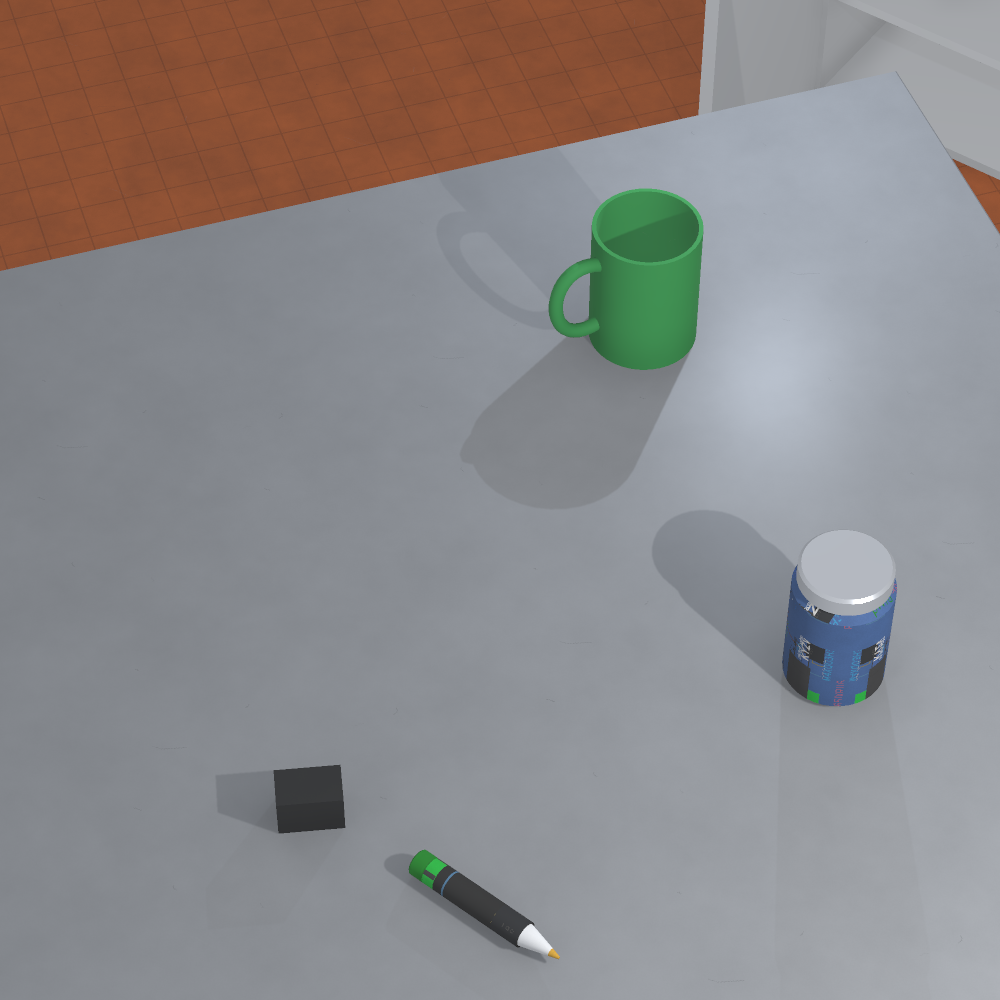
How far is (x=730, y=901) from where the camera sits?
1834 mm

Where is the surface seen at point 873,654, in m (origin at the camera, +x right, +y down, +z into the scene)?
(0.232, 0.096, 1.895)

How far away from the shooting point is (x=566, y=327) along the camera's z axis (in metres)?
2.104

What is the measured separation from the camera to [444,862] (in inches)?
72.28

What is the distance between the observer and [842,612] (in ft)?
6.100

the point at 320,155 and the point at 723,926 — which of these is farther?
the point at 320,155

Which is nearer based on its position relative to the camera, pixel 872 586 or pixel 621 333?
pixel 872 586

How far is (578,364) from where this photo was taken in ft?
6.992

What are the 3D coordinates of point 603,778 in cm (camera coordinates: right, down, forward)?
(6.4, 17.3, 189.4)

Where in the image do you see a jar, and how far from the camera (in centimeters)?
(839, 618), 186.5 centimeters

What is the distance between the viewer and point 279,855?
1856 mm

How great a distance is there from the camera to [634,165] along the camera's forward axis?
7.438 feet

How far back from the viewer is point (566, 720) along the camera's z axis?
192.4 cm

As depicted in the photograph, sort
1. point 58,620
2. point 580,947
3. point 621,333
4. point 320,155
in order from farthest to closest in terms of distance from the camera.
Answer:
1. point 320,155
2. point 621,333
3. point 58,620
4. point 580,947

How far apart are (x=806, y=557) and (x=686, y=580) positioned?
0.143 m

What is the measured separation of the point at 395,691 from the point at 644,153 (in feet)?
1.762

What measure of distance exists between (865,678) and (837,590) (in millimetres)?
81

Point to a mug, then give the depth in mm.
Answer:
(638, 280), 2063 mm

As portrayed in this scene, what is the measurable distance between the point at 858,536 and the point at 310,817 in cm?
37.9
